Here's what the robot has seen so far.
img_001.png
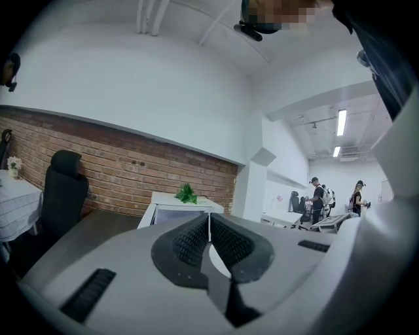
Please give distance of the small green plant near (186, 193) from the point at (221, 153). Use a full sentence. The segment joining the small green plant near (186, 193) and the point at (221, 153) has a length of 0.550 m.
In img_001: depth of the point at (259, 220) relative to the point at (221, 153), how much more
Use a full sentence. Subtracting the depth of the point at (221, 153) from that of the point at (259, 220) gives 0.225 m.
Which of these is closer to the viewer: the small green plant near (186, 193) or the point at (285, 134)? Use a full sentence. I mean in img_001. Between the small green plant near (186, 193) and the point at (285, 134), the one that comes first in depth is the small green plant near (186, 193).
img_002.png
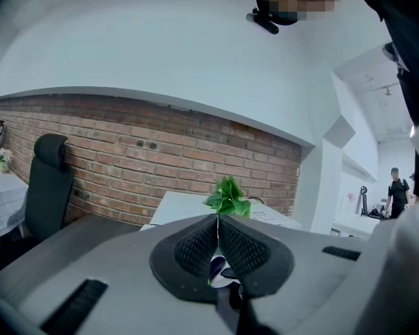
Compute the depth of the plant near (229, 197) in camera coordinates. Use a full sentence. Along the camera's viewing axis, the plant near (229, 197) is 0.349 m out.
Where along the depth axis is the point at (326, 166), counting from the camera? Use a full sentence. The photo places the point at (326, 166) at a depth of 0.639 m.
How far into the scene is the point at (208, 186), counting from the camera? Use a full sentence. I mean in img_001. The photo places the point at (208, 186) at a depth of 1.046 m.
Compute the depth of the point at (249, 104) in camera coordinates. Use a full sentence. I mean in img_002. Looking through the camera, the point at (249, 104) is about 0.534 m away.
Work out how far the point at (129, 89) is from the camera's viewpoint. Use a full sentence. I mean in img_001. Looking through the camera, the point at (129, 89) is about 0.538 m away.
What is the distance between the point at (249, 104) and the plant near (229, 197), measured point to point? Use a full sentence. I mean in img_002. Between the point at (249, 104) and the plant near (229, 197), the distance is 0.482 m.
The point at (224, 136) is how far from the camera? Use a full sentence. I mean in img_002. The camera is separated from the point at (224, 136) by 0.662 m.
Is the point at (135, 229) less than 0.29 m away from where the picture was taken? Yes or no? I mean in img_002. No
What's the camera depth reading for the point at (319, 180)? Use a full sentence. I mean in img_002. The camera sees the point at (319, 180) at a depth of 0.634 m.
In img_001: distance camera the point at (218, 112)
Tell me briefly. The point at (218, 112) sits 0.989 m from the camera.
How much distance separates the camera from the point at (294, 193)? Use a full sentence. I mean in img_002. In camera coordinates, the point at (294, 193) has a depth of 0.817 m.
